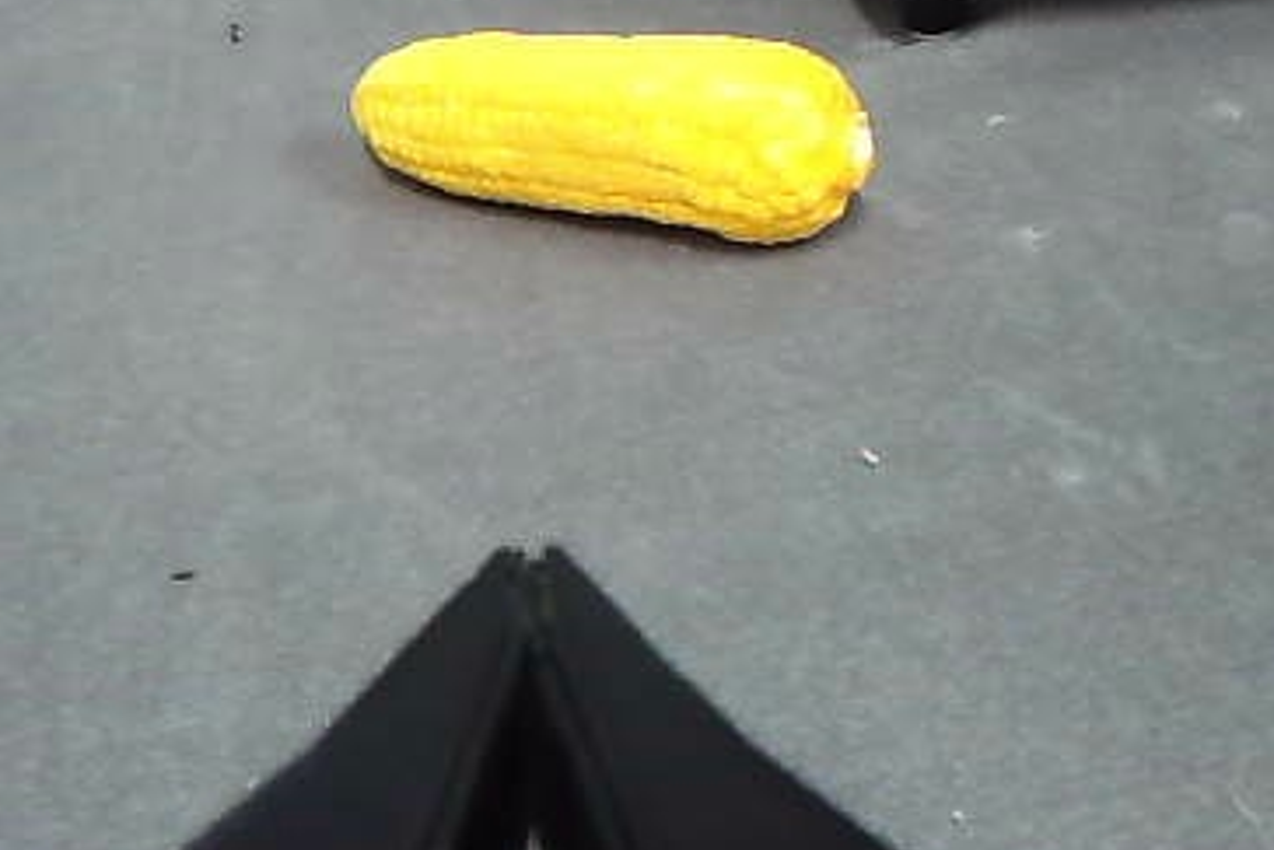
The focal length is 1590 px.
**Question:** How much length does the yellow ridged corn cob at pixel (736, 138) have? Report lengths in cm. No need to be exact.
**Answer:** About 13 centimeters

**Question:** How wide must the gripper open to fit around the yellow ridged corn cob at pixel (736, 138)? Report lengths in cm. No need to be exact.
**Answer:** About 4 centimeters

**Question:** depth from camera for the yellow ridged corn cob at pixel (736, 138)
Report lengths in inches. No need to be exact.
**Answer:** About 13 inches

